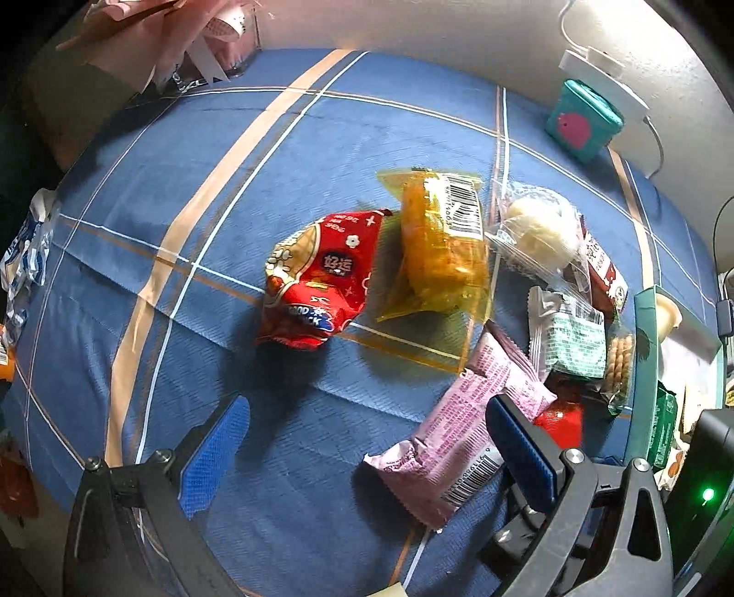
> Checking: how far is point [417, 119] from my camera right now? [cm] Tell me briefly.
About 21.9 cm.
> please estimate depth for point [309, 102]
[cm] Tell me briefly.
22.4 cm, roughly.
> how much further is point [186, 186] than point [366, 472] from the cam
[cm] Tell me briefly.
Just about 4.9 cm.
